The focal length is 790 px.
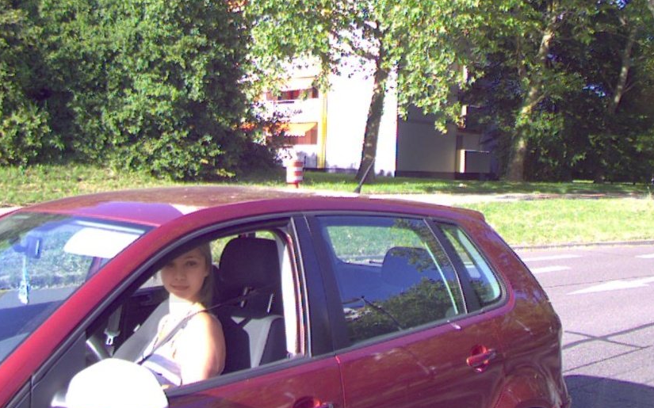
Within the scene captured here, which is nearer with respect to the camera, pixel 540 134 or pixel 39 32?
pixel 39 32

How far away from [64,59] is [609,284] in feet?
50.8

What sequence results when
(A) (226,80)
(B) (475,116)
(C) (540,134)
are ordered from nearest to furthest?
(A) (226,80), (C) (540,134), (B) (475,116)

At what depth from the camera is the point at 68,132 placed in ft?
69.1

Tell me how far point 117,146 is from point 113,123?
0.61 meters

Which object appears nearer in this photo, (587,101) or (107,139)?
(107,139)

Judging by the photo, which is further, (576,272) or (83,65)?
(83,65)

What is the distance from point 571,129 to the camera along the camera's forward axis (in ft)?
130

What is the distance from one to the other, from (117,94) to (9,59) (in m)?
3.17

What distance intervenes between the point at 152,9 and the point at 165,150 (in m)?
3.89

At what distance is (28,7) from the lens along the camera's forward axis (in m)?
21.9

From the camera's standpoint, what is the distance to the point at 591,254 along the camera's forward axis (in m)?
15.6

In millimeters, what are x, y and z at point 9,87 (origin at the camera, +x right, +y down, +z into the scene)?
(-8151, -2887, 19304)

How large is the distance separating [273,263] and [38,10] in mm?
20044

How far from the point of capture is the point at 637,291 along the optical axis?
36.4 feet

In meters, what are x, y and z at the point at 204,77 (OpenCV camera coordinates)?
(-3.58, -3.54, 22.42)

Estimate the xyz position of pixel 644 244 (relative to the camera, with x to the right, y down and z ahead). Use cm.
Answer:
(680, 82, 1817)

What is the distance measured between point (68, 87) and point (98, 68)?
995 millimetres

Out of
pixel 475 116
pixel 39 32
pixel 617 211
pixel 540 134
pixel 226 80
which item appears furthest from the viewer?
pixel 475 116

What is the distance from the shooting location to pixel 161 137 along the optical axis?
2161 cm

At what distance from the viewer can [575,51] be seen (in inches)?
1686

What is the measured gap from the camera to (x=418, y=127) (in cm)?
4725

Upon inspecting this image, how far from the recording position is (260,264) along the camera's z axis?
399 cm
